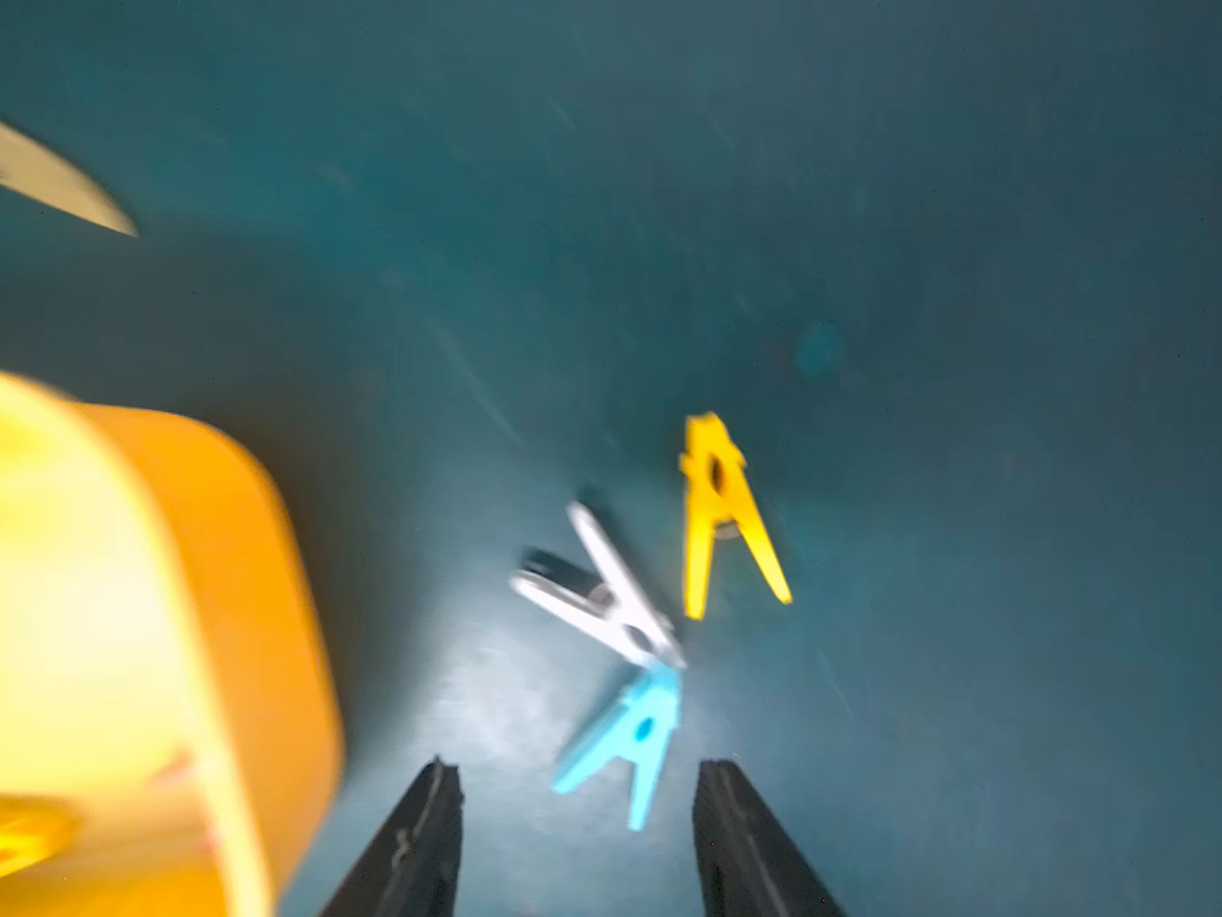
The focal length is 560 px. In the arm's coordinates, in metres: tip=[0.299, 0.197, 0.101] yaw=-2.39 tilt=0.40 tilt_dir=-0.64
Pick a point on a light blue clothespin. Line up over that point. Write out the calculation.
Light blue clothespin: at (628, 732)
Going straight down, the gripper lands at: (592, 636)
Error right in the image ≈ 0.012 m
Error up in the image ≈ -0.026 m
Image right, in the arm's axes = (cos(yaw), sin(yaw)) = (cos(-2.39), sin(-2.39)) = (-0.731, -0.683)
Image up, in the arm's axes = (-sin(yaw), cos(yaw)) = (0.683, -0.731)
Move = error right × image right + error up × image up = 0.012 × (-0.731, -0.683) + (-0.026) × (0.683, -0.731) = (-0.027, 0.011) m
Target = tip + move = (0.299, 0.197) + (-0.027, 0.011) = (0.272, 0.208) m
Distance to move = √((-0.027)² + 0.011²) = 0.029 m
Lined up before the move (within 0.02 m)? 0.029 ≥ 0.02, so no
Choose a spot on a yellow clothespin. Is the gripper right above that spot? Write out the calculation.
Yellow clothespin: at (711, 463)
Going straight down, the gripper lands at: (592, 636)
Error right in the image ≈ 0.036 m
Error up in the image ≈ 0.054 m
Image right, in the arm's axes = (cos(yaw), sin(yaw)) = (cos(-2.39), sin(-2.39)) = (-0.731, -0.683)
Image up, in the arm's axes = (-sin(yaw), cos(yaw)) = (0.683, -0.731)
Move = error right × image right + error up × image up = 0.036 × (-0.731, -0.683) + 0.054 × (0.683, -0.731) = (0.011, -0.064) m
Target = tip + move = (0.299, 0.197) + (0.011, -0.064) = (0.310, 0.133) m
Distance to move = √(0.011² + (-0.064)²) = 0.065 m
Lined up (within 0.02 m)? 0.065 ≥ 0.02, so no
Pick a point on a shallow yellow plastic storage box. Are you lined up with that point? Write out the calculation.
Shallow yellow plastic storage box: at (32, 602)
Going straight down, the gripper lands at: (592, 636)
Error right in the image ≈ -0.195 m
Error up in the image ≈ 0.006 m
Image right, in the arm's axes = (cos(yaw), sin(yaw)) = (cos(-2.39), sin(-2.39)) = (-0.731, -0.683)
Image up, in the arm's axes = (-sin(yaw), cos(yaw)) = (0.683, -0.731)
Move = error right × image right + error up × image up = -0.195 × (-0.731, -0.683) + 0.006 × (0.683, -0.731) = (0.147, 0.129) m
Target = tip + move = (0.299, 0.197) + (0.147, 0.129) = (0.446, 0.326) m
Distance to move = √(0.147² + 0.129²) = 0.196 m
Lined up (within 0.02 m)? 0.196 ≥ 0.02, so no
